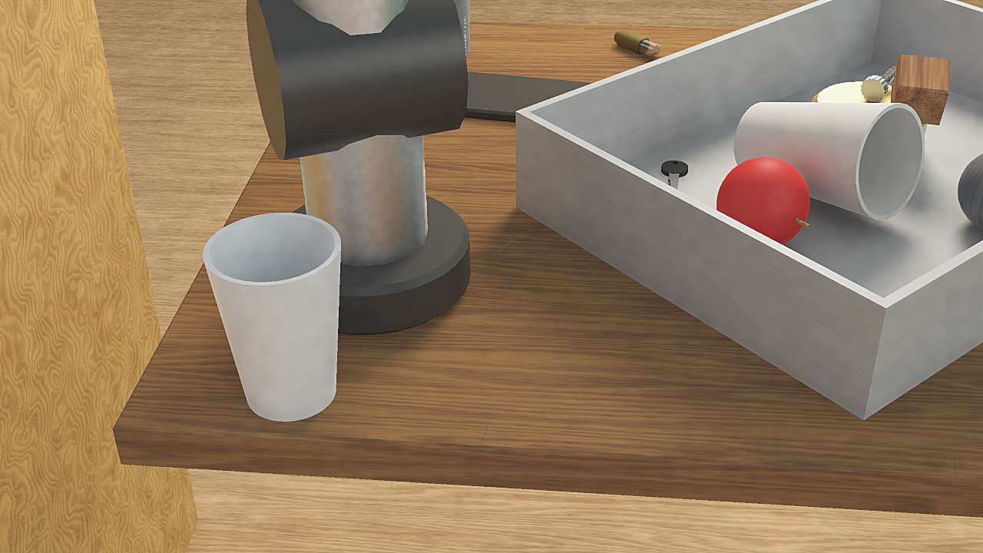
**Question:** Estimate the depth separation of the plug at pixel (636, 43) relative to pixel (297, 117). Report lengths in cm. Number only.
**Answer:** 42.1

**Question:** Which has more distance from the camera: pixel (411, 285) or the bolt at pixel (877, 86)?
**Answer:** bolt at pixel (877, 86)

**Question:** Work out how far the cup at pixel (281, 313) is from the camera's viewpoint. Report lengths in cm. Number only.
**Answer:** 62.7

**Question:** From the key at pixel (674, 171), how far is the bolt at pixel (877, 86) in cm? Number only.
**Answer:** 16.5

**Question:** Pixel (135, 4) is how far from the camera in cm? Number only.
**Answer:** 313.1

